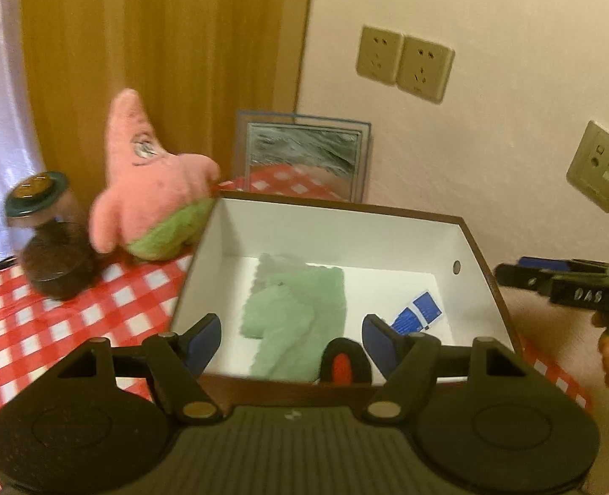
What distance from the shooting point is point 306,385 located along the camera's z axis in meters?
0.217

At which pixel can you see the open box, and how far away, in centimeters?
[343, 233], 43.2 centimeters

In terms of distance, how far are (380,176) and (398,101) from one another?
14.4cm

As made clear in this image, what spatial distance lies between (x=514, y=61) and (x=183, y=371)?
467 millimetres

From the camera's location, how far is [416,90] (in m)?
0.422

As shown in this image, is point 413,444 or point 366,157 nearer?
point 413,444

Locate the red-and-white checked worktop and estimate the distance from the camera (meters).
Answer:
(26,322), 0.309 meters

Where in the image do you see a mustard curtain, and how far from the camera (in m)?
[153,51], 0.365 m

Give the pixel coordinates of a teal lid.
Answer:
[36, 190]

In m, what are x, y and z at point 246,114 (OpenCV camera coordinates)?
(-0.090, -0.210, 0.462)

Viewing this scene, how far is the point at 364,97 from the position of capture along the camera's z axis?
1.650ft

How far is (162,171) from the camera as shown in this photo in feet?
1.246

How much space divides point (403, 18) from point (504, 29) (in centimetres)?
16.5

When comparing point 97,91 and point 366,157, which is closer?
point 97,91

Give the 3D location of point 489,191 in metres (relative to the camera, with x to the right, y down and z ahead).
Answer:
(0.273, -0.081, 0.402)

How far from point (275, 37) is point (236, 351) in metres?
0.527

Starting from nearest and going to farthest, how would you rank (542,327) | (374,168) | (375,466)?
(375,466) → (542,327) → (374,168)

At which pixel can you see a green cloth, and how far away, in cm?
[297, 313], 35.3 cm

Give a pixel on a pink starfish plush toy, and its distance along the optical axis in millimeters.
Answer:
(149, 187), 368 millimeters

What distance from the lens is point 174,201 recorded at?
1.270 ft

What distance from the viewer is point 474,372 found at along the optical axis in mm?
70

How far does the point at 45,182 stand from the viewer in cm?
29.2

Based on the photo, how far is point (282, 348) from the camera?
0.330m
